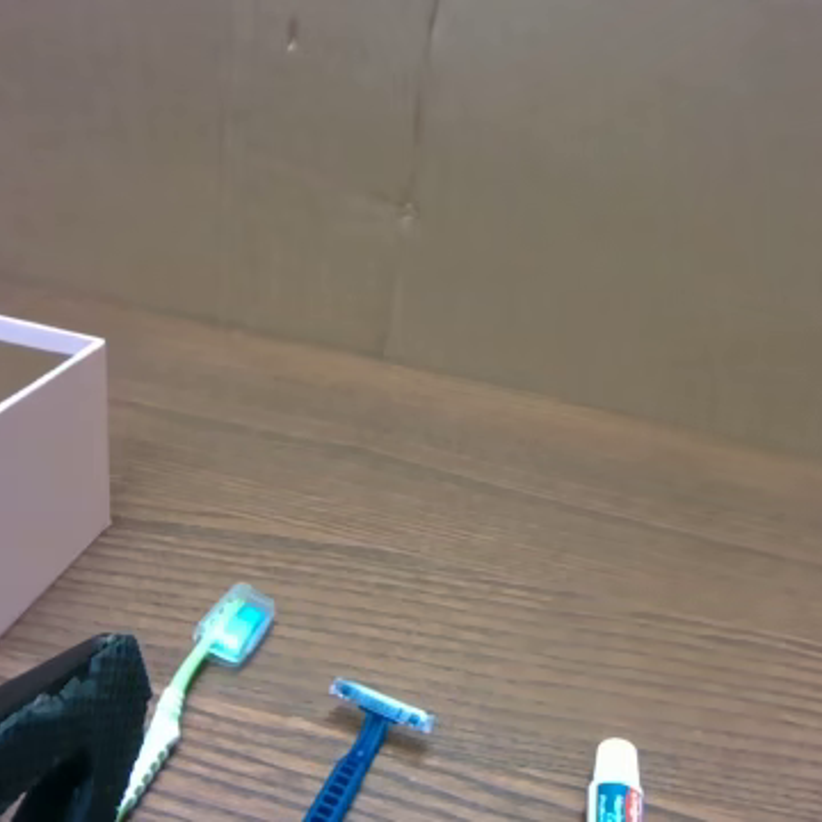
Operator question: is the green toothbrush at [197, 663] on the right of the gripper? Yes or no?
no

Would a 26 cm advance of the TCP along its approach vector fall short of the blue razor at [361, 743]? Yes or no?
no

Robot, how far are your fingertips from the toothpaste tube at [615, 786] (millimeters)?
218 mm

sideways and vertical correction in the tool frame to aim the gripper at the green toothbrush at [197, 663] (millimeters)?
121 mm left / 152 mm down

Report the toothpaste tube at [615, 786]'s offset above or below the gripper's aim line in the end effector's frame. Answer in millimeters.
174 mm down

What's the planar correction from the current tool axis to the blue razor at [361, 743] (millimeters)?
50 mm left / 169 mm down

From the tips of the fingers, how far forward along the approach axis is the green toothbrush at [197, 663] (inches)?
6.3 in

